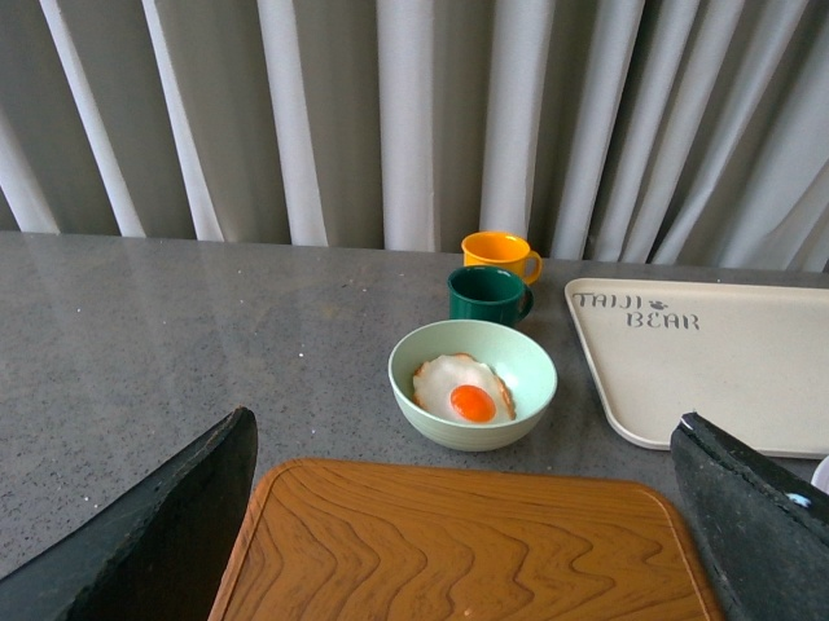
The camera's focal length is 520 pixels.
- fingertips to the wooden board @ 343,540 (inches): 10.0
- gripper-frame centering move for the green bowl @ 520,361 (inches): 3.2 right, 7.1 down
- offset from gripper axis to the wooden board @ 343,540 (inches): 2.1 left, 8.4 down
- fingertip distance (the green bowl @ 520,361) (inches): 13.5
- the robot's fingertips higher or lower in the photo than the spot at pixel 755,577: higher
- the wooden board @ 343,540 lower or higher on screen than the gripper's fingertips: lower
